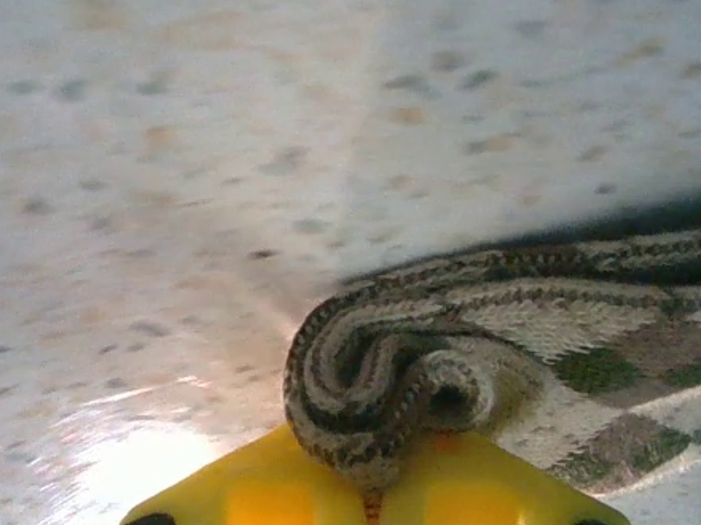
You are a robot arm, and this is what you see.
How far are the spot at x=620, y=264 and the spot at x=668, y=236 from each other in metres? Around 0.008 m.
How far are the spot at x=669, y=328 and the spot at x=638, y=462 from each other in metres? Around 0.041 m.
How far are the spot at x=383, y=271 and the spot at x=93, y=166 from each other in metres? Around 0.037 m.
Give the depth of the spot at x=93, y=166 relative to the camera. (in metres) Around 0.060 m.
